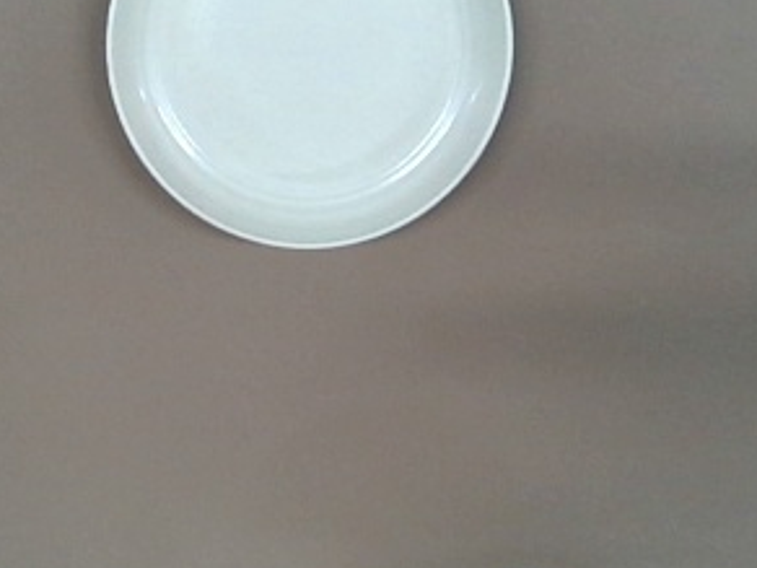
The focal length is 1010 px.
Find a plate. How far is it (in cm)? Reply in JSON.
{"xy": [312, 9], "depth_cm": 50.3}
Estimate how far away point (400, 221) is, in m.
0.514
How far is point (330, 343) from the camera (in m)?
0.560
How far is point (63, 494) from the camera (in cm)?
59.1
